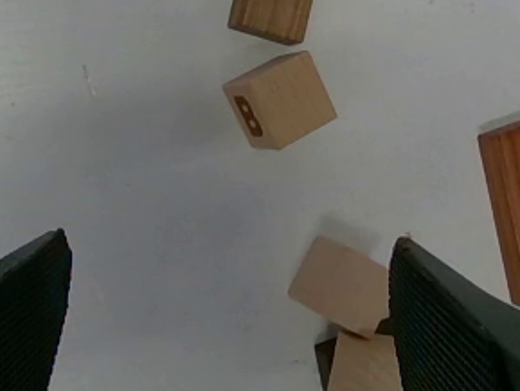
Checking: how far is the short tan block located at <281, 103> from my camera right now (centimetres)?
27.2 centimetres
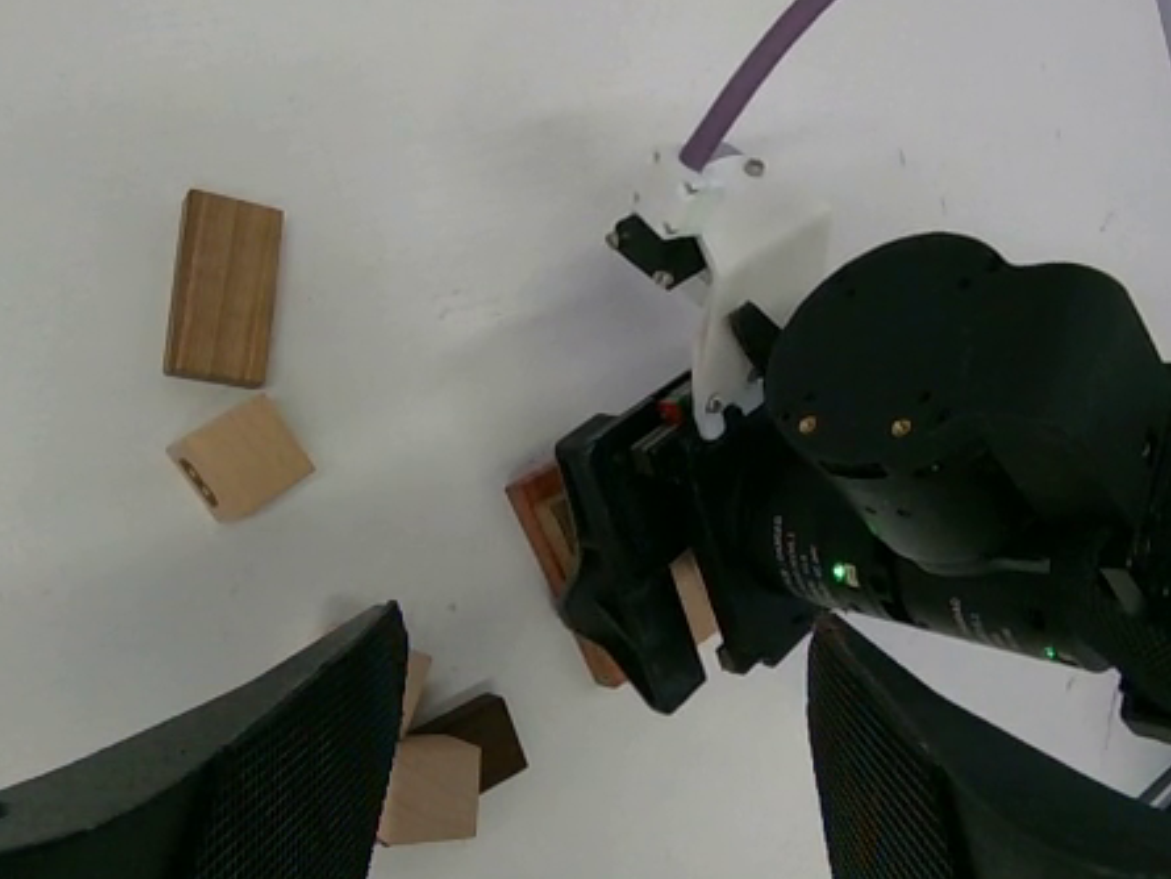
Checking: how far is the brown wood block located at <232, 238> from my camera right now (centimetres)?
33.3 centimetres
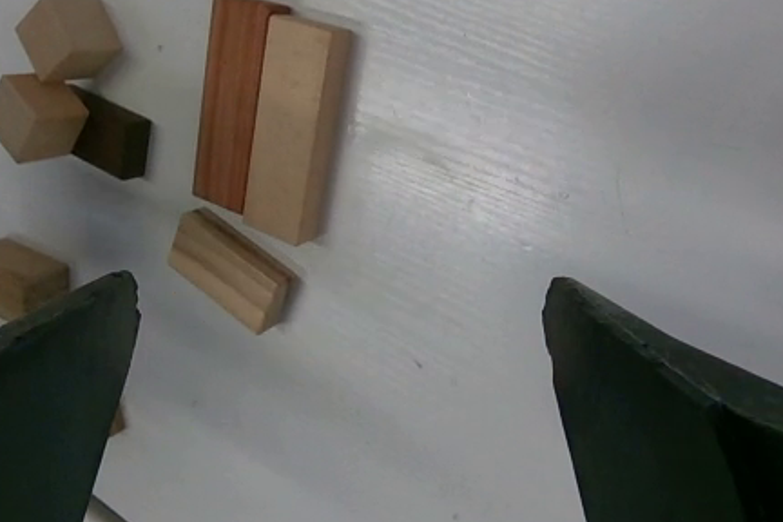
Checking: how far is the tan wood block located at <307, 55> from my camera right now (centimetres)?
27.3 centimetres
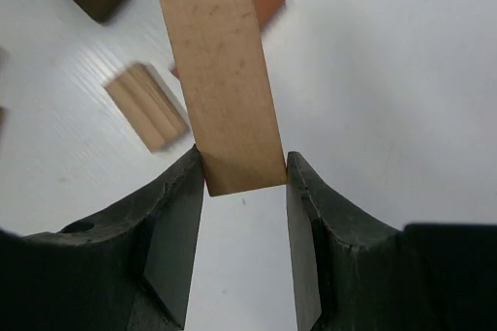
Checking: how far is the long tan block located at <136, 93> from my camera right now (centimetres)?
27.1 centimetres
